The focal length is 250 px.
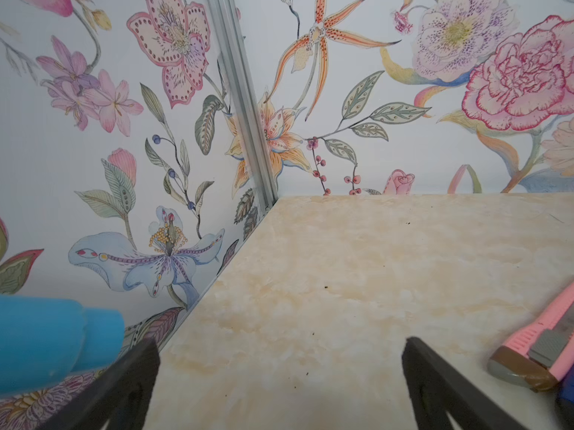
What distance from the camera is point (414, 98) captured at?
406mm

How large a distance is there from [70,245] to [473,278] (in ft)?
1.417

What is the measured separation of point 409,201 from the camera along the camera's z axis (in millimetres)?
438

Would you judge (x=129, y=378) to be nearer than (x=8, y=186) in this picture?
Yes

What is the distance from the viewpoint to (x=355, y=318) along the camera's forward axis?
0.270m

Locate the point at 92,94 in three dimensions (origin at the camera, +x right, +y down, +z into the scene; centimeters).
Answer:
(-21.0, -12.2, 26.4)

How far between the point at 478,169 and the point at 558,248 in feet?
0.559

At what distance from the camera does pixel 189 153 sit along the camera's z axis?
38.9 cm

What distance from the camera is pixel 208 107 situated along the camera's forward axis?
1.392 ft

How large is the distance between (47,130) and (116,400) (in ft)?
0.889

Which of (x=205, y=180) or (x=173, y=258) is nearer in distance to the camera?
(x=173, y=258)

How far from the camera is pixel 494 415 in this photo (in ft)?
0.206

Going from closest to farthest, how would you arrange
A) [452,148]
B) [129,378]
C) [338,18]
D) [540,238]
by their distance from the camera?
[129,378] < [540,238] < [338,18] < [452,148]

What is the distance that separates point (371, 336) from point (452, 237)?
18.7 cm

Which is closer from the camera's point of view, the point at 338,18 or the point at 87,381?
the point at 87,381

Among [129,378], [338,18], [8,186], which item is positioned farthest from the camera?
[338,18]

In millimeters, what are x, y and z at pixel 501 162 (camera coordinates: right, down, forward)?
(342, -79, 409)

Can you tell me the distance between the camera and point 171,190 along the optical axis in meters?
0.364

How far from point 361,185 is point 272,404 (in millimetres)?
397

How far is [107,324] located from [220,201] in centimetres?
35.4

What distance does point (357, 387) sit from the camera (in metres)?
0.214

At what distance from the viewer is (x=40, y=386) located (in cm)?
9.2

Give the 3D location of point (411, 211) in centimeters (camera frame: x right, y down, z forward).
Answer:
(20.2, -0.6, 41.3)
